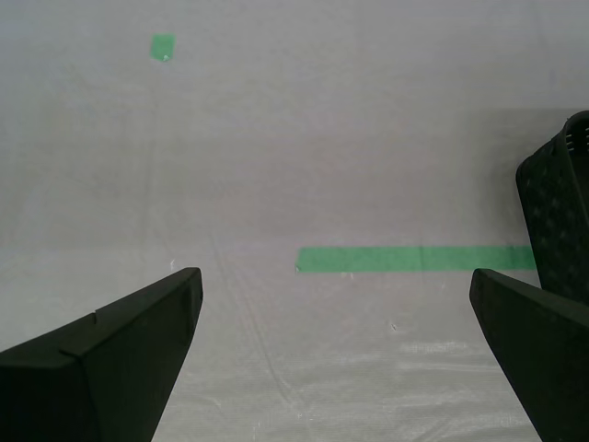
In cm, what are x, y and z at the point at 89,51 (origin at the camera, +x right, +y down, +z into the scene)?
(-18.1, -14.7, 30.3)

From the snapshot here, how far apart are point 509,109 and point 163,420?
36.2 centimetres

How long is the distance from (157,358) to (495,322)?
0.08 m

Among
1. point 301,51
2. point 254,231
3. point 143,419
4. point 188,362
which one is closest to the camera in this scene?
point 143,419

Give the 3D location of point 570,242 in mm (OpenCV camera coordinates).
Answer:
(181, 12, 241)

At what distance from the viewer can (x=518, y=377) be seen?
86mm

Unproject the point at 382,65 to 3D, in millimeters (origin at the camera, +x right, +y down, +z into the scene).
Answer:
(70, -139, 314)

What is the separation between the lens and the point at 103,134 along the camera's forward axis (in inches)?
11.14

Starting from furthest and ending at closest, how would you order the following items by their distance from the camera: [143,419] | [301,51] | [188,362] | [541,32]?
[541,32]
[301,51]
[188,362]
[143,419]

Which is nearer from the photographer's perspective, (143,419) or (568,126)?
(143,419)

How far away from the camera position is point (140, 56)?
30.4 centimetres

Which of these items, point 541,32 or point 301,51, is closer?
point 301,51

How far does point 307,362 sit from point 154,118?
222 millimetres

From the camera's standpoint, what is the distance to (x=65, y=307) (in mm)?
246

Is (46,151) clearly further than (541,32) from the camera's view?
No

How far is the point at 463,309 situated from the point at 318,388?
4.67 inches

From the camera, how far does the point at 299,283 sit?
0.850ft

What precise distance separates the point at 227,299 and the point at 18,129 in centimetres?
21.5

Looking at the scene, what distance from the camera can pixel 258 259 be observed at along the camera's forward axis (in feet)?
0.86

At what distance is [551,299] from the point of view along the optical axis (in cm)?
8.1

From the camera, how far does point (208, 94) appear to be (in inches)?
11.69

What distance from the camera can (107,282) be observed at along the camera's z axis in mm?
252

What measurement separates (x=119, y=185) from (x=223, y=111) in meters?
0.10
